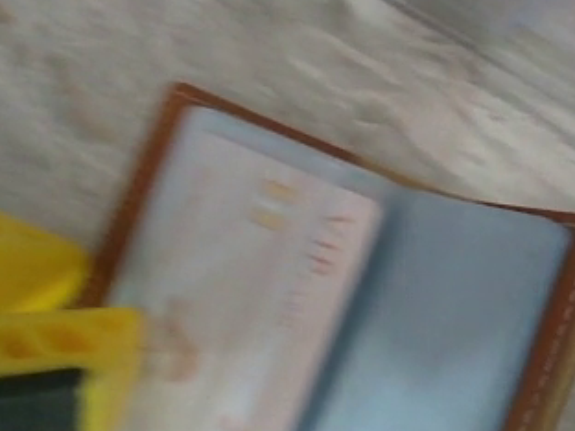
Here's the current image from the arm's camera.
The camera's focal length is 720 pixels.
[request] From this vantage point, how far off is the surface at (x=135, y=94)?
[a] 217 mm
[b] 304 mm
[reply] [a] 217 mm
[request] What's the depth of the surface at (x=80, y=161) in this frame?
[a] 1824 mm
[b] 900 mm
[c] 444 mm
[d] 219 mm
[reply] [d] 219 mm
[request] How far off is the surface at (x=426, y=43) from whoever took this picture?
[a] 135 mm
[b] 192 mm
[c] 273 mm
[reply] [b] 192 mm
